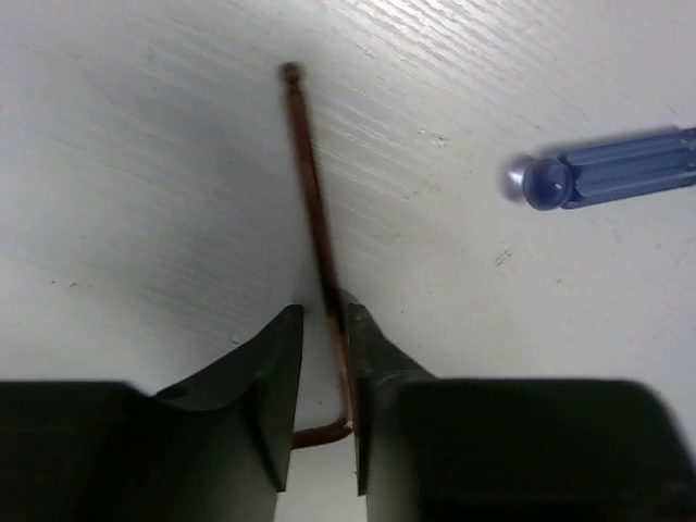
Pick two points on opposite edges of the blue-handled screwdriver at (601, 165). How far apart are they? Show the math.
Physical size ≈ 1.7 cm
Endpoints: (597, 143), (609, 202)
Size in pixels = sqrt((609 - 597)^2 + (202 - 143)^2) = 60 px
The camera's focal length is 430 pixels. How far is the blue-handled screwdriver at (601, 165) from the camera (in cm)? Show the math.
Distance = focal length * physical size / size in pixels = 430 * 1.7 / 60 = 12.2 cm
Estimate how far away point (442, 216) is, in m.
0.135
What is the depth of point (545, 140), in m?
0.126
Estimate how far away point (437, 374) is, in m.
0.084
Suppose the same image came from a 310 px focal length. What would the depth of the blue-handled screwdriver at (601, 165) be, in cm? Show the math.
Distance = focal length * physical size / size in pixels = 310 * 1.7 / 60 = 8.8 cm
